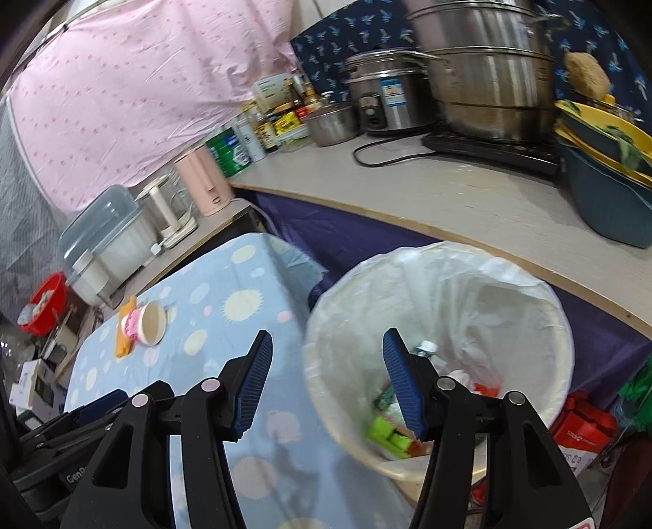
Depth ordering question: the point at (254, 127) in front of the lined bin at (440, 285) relative to the camera?
No.

How much distance lies between the lined bin at (440, 285) and the point at (454, 369), point to point in inches?
6.5 inches.

The point at (265, 319) or the point at (410, 143): which one is farther away from the camera?
The point at (410, 143).

Find the depth of the point at (485, 408). Answer in inches.
2.6 inches.

Camera distance of the point at (346, 245) in inches?
25.8 inches.

farther from camera: the point at (454, 369) or the point at (304, 384)?
The point at (454, 369).

In the actual world, the point at (485, 408) is how far from the point at (304, 384) in inches?
8.1 inches.

Any idea how far the point at (254, 127) is from the point at (410, 143) in inches?
25.8 inches.

